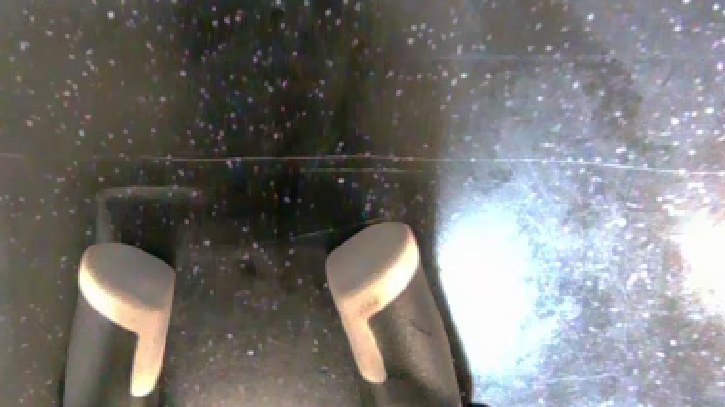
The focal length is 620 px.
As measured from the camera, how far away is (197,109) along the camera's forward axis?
0.080 metres

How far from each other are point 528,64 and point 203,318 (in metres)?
0.056

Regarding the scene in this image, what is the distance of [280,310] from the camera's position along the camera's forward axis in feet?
0.292

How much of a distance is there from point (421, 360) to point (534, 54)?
0.140ft

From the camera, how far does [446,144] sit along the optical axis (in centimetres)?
8.8

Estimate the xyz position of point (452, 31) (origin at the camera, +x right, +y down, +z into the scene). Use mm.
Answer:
(11, -22, 84)

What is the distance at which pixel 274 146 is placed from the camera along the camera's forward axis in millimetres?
83

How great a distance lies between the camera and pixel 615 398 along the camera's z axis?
0.342 feet

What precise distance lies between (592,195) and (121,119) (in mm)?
66

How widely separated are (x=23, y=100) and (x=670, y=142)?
8.8cm

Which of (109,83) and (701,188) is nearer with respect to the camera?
(109,83)

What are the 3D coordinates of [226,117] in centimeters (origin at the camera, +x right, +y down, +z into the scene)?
(-1.8, -1.1, 8.1)

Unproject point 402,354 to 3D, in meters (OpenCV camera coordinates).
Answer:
(0.005, 0.019, 0.079)

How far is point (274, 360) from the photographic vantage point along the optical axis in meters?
0.091

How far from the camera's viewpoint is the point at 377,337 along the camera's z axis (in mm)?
78

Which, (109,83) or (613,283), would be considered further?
(613,283)

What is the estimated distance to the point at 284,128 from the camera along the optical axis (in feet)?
0.272

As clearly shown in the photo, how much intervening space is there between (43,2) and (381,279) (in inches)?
2.16

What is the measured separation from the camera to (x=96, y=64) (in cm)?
7.6

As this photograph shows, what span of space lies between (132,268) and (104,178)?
1.3cm
